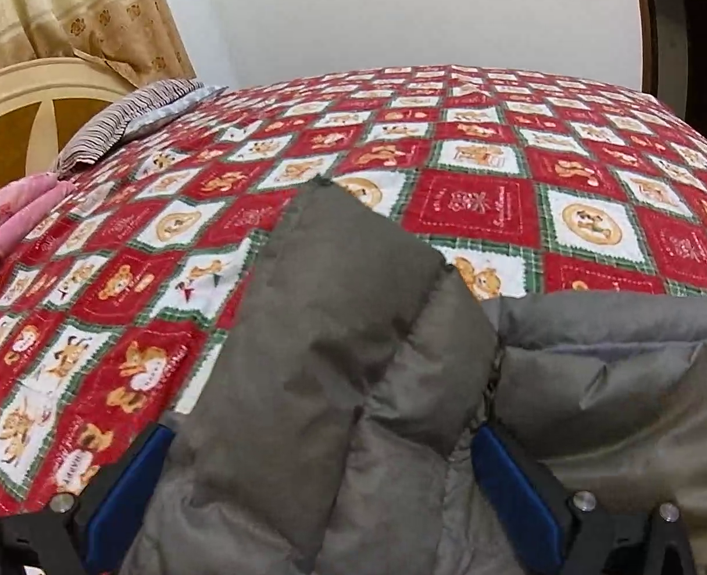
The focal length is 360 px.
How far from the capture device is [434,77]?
738 millimetres

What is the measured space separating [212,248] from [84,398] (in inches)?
6.34

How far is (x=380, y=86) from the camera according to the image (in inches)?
27.97

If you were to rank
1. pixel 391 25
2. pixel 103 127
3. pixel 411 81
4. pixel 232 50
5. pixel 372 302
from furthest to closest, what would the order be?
pixel 232 50 > pixel 391 25 > pixel 103 127 > pixel 411 81 > pixel 372 302

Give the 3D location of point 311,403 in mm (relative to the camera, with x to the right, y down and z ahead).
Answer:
(-9, 24, 71)

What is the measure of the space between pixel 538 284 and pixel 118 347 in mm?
280

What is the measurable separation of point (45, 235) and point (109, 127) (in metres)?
0.684

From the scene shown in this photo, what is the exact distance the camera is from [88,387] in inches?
7.30

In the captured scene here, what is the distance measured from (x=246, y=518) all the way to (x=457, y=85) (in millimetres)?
773

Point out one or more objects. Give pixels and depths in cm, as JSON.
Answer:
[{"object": "striped pillow", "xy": [121, 119], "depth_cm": 89.6}]

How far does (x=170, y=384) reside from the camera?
0.179m

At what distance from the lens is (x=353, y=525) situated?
0.213 feet

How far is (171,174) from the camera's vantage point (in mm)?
455

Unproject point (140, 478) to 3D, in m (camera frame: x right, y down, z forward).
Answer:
(-0.053, 0.047, 0.068)

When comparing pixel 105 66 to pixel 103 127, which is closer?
pixel 103 127

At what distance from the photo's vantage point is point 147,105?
96.8cm

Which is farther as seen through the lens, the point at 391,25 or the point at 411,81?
the point at 391,25

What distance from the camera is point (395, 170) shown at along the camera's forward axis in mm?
309
